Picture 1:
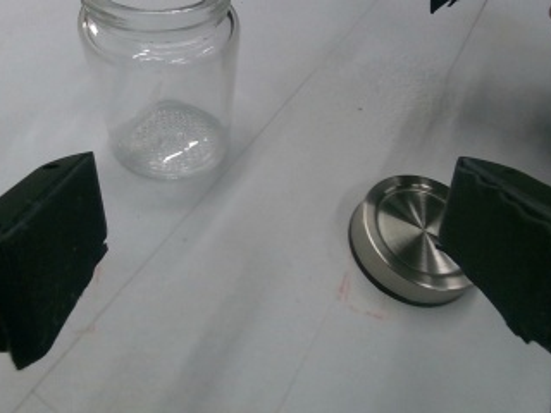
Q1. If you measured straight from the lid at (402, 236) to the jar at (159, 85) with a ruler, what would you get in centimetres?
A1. About 14.4 centimeters.

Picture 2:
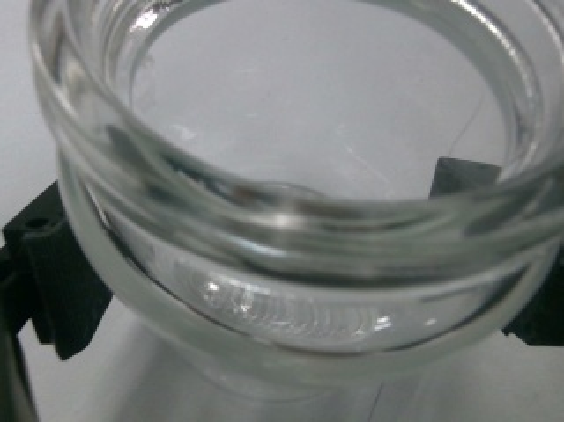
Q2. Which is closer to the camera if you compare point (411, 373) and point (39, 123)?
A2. Point (411, 373).

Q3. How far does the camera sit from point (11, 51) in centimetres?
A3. About 17.0 centimeters.

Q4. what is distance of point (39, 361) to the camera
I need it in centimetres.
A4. About 10.9 centimeters.

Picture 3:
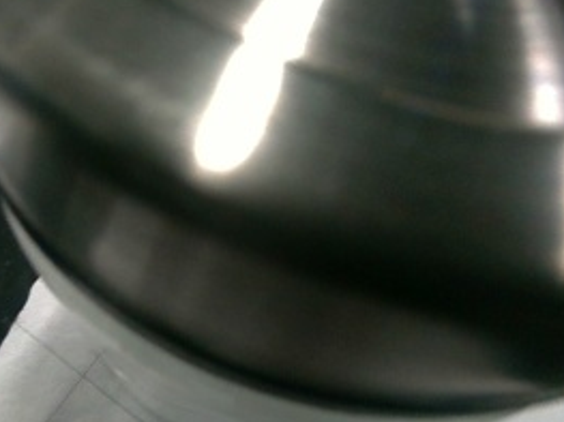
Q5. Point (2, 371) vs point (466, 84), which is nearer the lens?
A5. Point (2, 371).

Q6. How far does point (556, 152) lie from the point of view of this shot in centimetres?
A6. About 18.7 centimeters.

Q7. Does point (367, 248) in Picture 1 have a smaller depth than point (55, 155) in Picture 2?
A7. Nope.

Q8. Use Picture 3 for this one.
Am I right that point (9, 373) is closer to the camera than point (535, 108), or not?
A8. Yep.

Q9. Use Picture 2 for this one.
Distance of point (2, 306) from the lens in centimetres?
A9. About 5.9 centimeters.

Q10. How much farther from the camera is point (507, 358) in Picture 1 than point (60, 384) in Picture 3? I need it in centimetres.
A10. 8.9 centimeters.

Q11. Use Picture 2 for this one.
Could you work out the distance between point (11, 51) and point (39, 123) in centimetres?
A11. About 5.0 centimeters.

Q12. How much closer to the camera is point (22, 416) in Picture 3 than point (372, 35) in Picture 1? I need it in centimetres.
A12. 24.6 centimeters.

